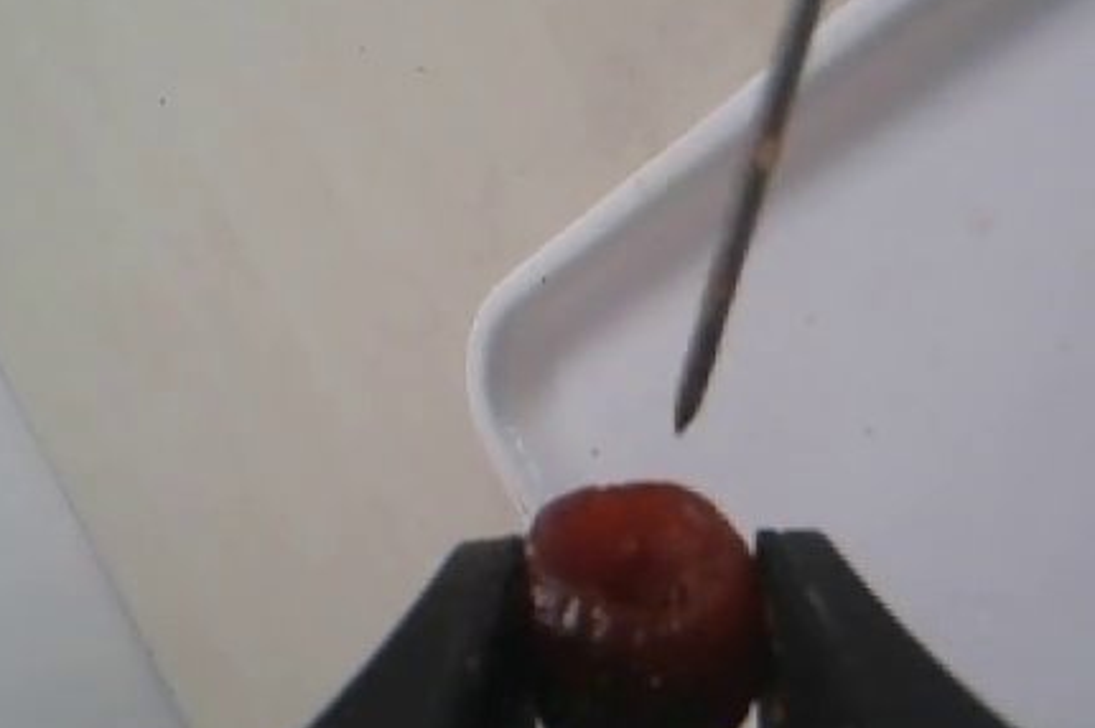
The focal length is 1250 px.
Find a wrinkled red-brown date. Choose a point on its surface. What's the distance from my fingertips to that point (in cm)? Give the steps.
Where the fingertips would meet: at (639, 627), depth ≈ 12.0 cm
Wrinkled red-brown date: at (645, 591), depth ≈ 10.5 cm
Forward = object depth - fingertip depth = 10.5 - 12.0 = -1.5 cm
Right of the fingertips ≈ 0.0 cm
Down from the fingertips ≈ -0.7 cm
Straight-line distance = √(forward² + right² + down²) = √((-1.5)² + 0.0² + (-0.7)²) = 1.7 cm
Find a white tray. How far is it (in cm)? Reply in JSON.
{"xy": [1080, 350], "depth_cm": 20.4}
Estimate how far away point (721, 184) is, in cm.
23.7
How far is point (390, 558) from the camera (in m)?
0.334
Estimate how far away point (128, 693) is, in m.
0.430
